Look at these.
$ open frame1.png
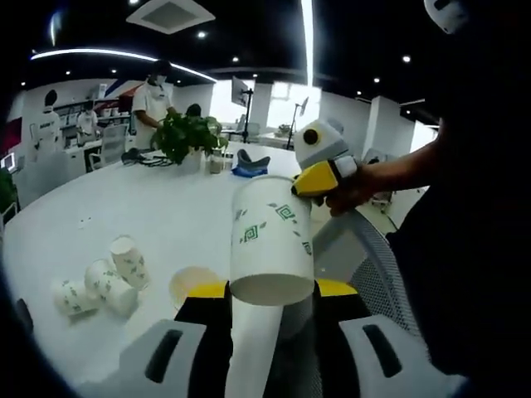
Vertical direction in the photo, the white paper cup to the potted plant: up.
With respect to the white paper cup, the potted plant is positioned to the left in the frame.
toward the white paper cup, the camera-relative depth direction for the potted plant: closer
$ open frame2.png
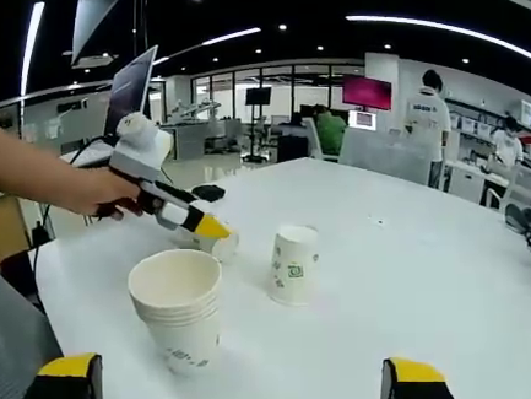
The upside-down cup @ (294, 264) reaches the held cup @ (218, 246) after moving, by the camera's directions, 0.09 m left, 0.02 m up and 0.09 m forward.
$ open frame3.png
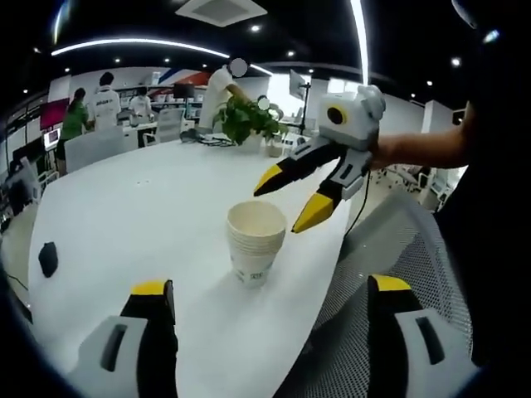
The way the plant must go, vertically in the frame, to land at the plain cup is down.
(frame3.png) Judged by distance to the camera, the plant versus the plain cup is farther.
